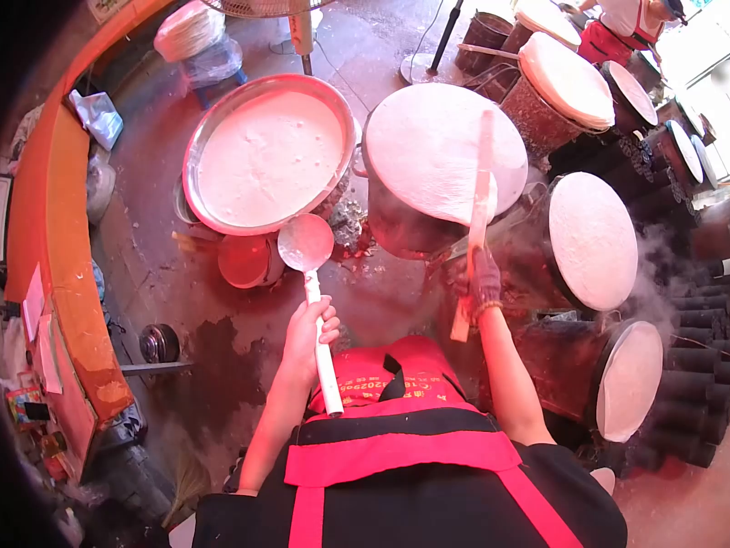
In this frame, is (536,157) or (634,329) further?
(536,157)

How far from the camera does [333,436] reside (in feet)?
0.85

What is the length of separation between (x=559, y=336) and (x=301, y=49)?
1308 mm

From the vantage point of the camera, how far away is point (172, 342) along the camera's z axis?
3.719 feet

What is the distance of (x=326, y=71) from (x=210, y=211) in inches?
53.26

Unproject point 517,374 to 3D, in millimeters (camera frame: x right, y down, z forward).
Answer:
(237, 161, 376)

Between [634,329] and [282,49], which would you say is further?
[282,49]

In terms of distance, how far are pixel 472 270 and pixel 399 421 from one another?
31.0 centimetres

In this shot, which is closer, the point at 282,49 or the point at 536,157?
the point at 536,157

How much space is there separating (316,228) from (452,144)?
33.5cm

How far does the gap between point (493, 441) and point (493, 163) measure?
528mm

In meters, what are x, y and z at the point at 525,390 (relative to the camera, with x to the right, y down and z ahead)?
(0.242, 0.181, 0.355)

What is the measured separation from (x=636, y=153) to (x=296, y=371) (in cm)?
156.4

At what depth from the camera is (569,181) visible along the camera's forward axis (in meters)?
0.54

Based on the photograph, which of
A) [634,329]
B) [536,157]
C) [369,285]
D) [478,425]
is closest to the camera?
[478,425]

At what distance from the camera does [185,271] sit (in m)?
1.24

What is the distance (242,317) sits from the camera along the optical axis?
4.162 ft

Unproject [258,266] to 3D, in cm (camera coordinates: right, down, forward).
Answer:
(-43.1, -3.2, 107.3)

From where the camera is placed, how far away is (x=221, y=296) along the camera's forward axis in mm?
1265

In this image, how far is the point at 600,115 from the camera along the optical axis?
504 mm

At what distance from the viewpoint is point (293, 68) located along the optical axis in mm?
1404

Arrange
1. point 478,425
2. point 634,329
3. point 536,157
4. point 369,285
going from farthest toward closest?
point 369,285
point 536,157
point 634,329
point 478,425

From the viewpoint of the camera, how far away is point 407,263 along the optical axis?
1333mm
